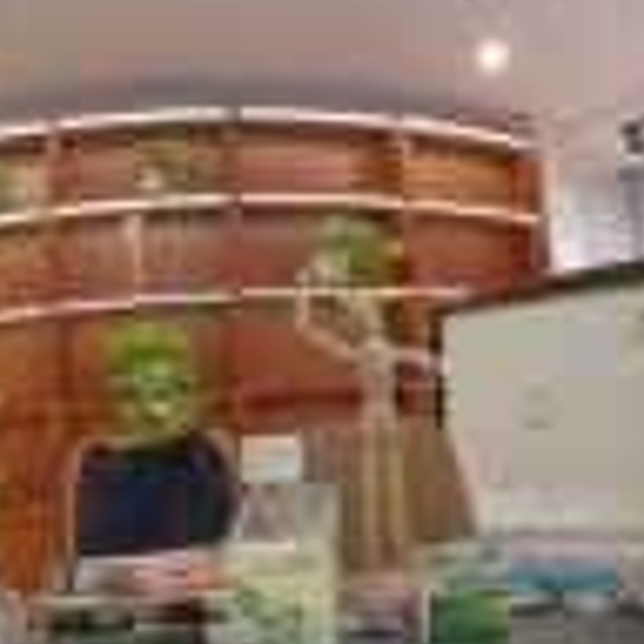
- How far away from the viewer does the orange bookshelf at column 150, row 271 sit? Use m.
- About 2.530 m.
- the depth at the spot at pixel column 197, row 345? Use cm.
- About 254.8 cm.
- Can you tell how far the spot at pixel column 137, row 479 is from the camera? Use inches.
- About 42.4 in.
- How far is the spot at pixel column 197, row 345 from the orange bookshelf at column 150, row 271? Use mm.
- About 395 mm.
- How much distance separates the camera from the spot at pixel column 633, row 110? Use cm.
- About 261.4 cm.
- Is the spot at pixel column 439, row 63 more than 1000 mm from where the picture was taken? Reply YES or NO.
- YES.
